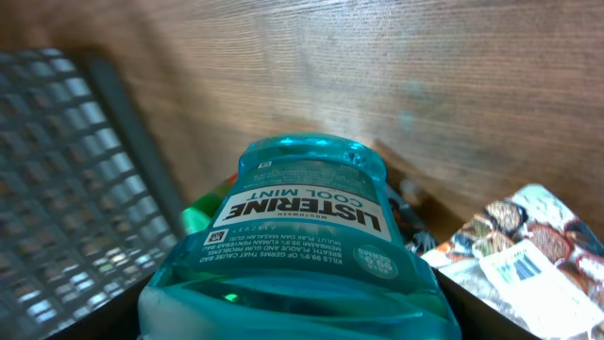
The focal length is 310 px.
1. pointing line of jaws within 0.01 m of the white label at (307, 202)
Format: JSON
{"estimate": false}
